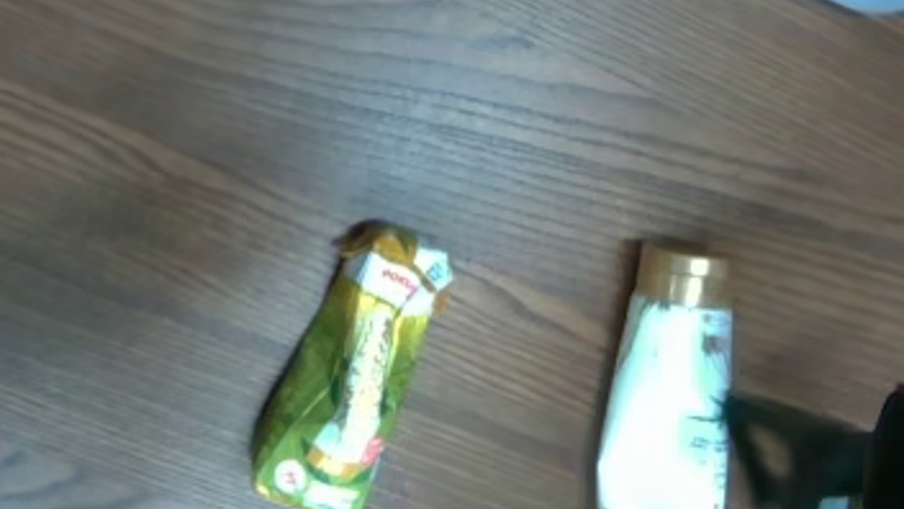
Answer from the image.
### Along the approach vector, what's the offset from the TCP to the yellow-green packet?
21.7 centimeters

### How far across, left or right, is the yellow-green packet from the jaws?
3.7 centimeters left

